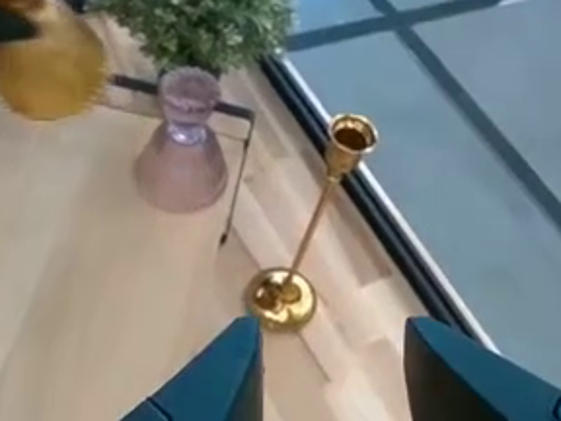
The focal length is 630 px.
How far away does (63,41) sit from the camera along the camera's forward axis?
0.330 m

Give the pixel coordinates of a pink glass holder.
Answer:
(186,143)

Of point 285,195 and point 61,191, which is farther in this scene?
point 285,195

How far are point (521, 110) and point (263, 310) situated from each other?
71.88 inches

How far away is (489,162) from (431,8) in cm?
72.4

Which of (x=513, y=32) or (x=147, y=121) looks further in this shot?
(x=513, y=32)

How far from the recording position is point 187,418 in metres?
0.069

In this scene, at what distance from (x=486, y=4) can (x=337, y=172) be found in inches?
89.80

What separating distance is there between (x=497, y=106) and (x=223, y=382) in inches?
87.35

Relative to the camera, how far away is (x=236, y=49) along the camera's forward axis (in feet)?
1.943

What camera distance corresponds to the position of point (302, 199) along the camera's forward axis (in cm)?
67.4

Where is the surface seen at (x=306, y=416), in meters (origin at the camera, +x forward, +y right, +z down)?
(0.541, 0.023, 0.178)

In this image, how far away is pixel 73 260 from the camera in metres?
0.424

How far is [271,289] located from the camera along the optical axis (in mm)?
593

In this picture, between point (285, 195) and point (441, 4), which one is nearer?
point (285, 195)

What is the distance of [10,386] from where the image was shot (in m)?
0.370

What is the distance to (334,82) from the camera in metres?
2.056

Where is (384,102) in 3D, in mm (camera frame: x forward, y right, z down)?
(2052, 334, -344)
